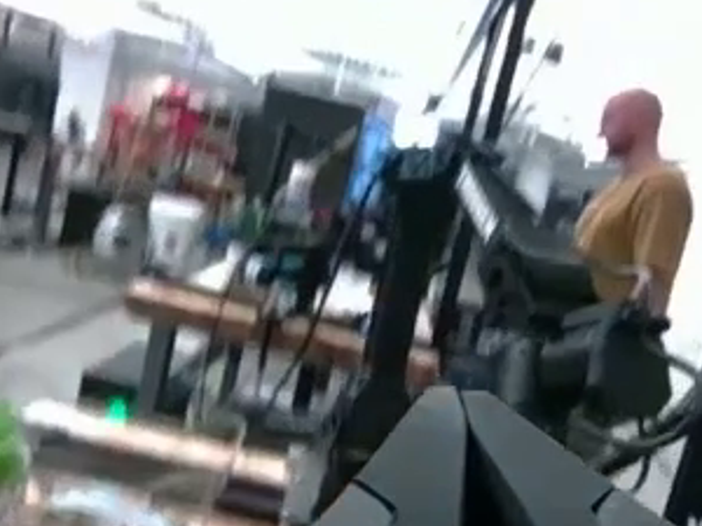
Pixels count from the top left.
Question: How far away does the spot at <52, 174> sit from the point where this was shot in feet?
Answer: 19.2

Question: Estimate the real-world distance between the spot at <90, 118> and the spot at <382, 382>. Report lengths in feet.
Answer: 17.9

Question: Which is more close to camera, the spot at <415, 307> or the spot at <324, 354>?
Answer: spot at <415, 307>

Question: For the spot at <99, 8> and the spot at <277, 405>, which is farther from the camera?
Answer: spot at <99, 8>

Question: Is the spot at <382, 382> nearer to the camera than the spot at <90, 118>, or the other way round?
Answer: spot at <382, 382>

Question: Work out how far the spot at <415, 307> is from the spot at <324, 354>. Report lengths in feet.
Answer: 3.8

